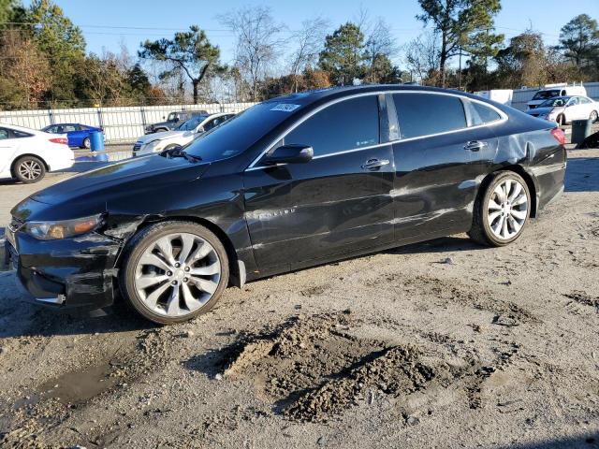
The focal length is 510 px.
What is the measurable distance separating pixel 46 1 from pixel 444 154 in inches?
1984

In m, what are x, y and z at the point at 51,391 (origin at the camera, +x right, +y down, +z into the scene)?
(-1.48, 1.00, 3.05)

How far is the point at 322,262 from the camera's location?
4.36m

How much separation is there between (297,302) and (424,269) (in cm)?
136

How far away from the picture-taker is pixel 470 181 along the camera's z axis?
4.91 metres

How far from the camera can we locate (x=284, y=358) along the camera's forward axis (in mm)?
3193

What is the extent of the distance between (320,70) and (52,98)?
21.9m

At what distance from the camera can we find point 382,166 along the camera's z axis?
4.44 meters

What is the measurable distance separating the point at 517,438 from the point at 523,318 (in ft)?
4.60

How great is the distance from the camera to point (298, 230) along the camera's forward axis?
13.5 feet

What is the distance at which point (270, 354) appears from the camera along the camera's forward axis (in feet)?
10.7

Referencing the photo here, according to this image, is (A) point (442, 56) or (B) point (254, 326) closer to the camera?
(B) point (254, 326)

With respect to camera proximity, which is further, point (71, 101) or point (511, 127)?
point (71, 101)

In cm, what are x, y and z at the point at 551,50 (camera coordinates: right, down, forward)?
(2527, -1748, 5112)

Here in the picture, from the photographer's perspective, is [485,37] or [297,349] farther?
[485,37]

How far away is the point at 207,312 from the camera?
4.00 metres

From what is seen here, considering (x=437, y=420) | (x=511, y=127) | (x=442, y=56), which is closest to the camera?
(x=437, y=420)

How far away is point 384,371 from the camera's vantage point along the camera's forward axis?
2945 mm

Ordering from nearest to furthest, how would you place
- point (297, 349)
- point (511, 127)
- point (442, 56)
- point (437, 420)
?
point (437, 420), point (297, 349), point (511, 127), point (442, 56)

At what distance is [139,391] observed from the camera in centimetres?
296

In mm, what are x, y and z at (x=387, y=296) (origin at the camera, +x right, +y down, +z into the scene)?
(717, 588, 4137)

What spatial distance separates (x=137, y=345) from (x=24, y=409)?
822mm

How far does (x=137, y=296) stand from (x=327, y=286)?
1614mm
